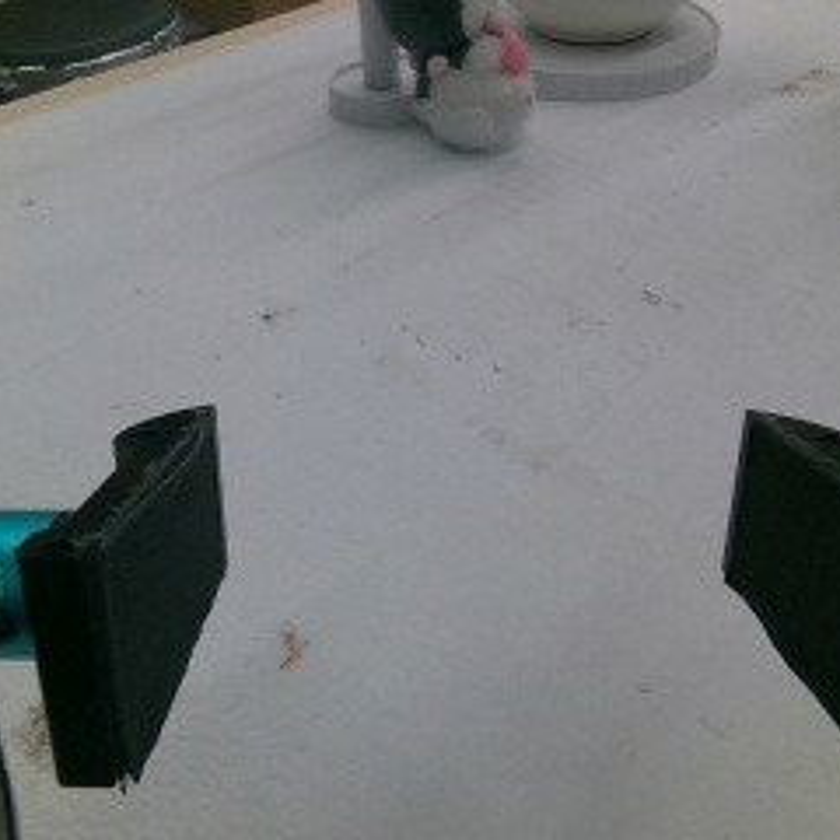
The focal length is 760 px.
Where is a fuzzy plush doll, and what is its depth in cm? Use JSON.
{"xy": [467, 50], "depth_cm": 34.4}
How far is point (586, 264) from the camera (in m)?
0.31
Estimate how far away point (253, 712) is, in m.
0.18
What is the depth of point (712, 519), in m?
0.22
